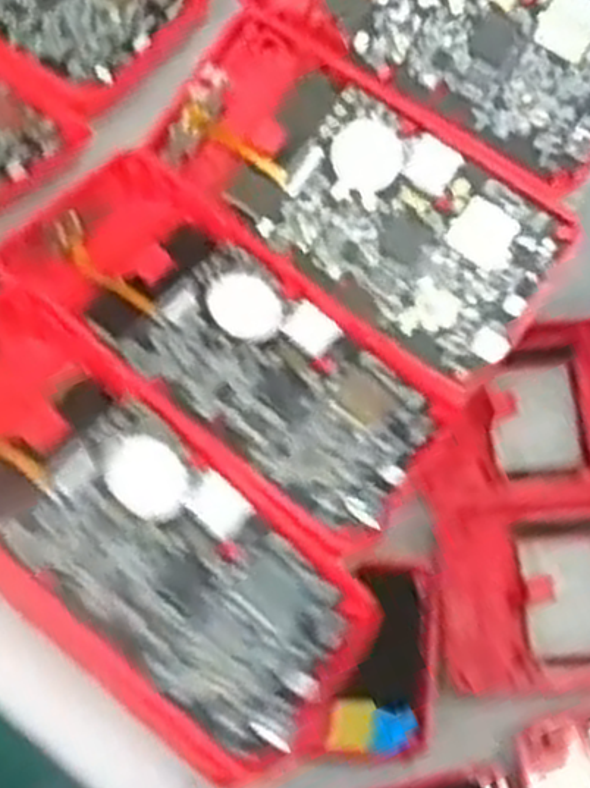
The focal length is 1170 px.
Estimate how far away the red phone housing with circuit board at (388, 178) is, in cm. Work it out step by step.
Edges: (183, 92), (532, 313)
Real size ≈ 12.0 cm
Size in pixels = √((532 − 183)² + (313 − 92)²) = 413 px
Distance = focal length × real size / size in pixels = 1170 × 12.0 / 413 = 34.0 cm
